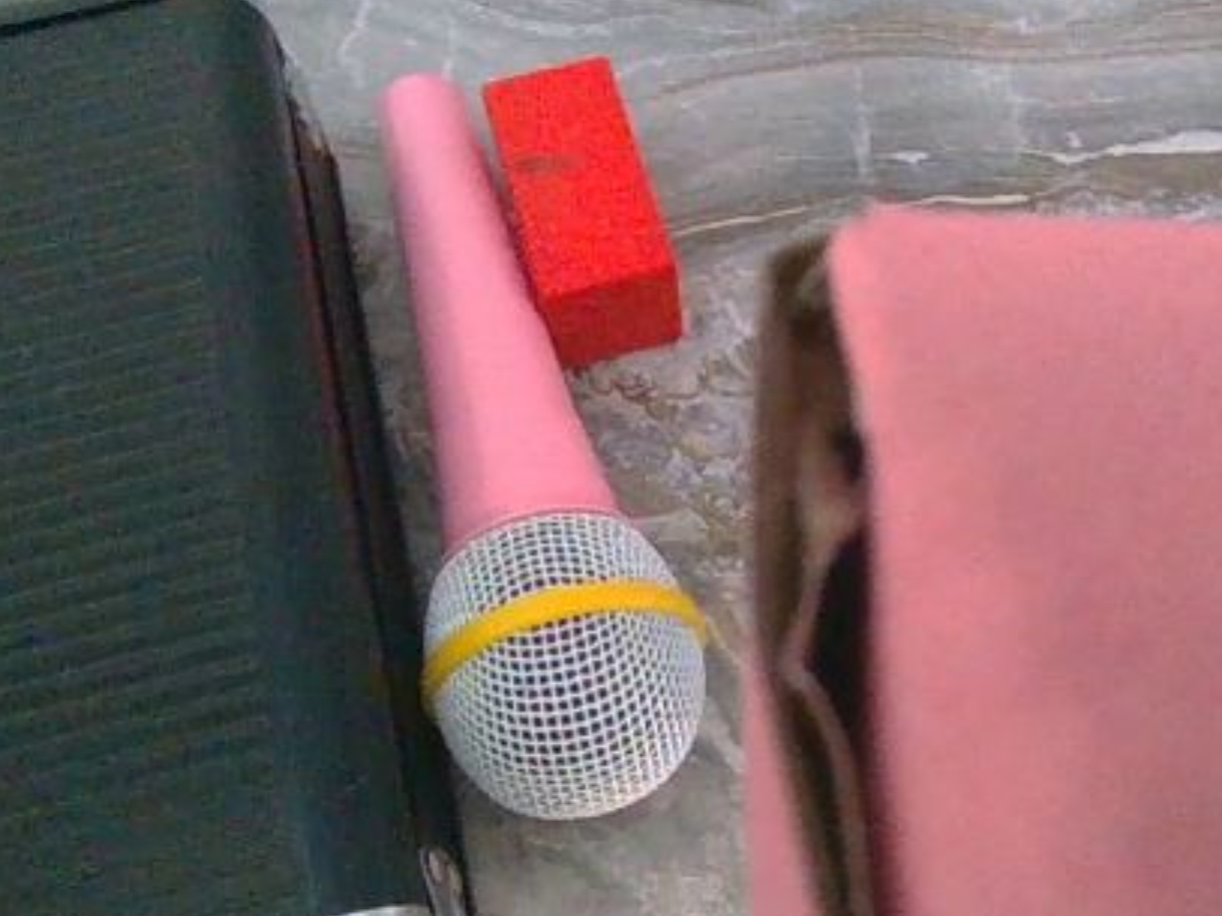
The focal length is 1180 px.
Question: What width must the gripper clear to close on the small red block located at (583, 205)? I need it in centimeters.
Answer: 3.1 cm wide.

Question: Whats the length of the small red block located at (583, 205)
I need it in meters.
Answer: Looks like 0.066 m.

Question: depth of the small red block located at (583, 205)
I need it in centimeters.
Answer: Looks like 25.1 cm.

